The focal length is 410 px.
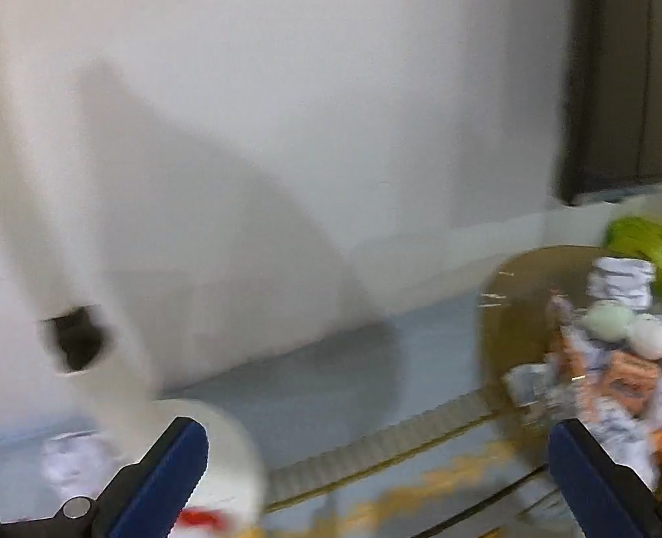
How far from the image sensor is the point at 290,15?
0.224m

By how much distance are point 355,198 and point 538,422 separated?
209mm

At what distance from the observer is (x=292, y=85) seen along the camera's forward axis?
0.252m

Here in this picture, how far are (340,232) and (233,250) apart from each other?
8.6cm

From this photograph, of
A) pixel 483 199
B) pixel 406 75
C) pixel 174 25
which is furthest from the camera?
pixel 483 199

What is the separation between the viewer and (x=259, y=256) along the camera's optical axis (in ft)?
1.019

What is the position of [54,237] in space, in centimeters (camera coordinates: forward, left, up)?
(23.1, 18.9, 2.6)

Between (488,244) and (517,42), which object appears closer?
(517,42)

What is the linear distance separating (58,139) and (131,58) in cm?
6.6

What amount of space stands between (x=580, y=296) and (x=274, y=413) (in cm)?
27.9

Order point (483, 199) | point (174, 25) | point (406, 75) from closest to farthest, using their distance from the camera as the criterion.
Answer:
point (174, 25), point (406, 75), point (483, 199)

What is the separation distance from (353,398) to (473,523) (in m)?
0.137

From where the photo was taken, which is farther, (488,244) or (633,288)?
(488,244)

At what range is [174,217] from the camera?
26.6cm

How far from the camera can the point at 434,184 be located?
1.059ft

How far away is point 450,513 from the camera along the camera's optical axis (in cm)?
21.9

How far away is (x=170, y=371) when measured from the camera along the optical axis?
321 millimetres

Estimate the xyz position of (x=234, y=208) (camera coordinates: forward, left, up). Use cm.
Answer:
(28.3, 6.9, 4.3)

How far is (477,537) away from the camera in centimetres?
20.2

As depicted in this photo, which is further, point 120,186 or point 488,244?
point 488,244

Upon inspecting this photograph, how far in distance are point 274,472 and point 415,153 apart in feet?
0.854

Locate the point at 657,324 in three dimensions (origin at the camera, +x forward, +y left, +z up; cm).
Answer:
(23.3, -24.5, -3.6)

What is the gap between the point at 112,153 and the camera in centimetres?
22.7
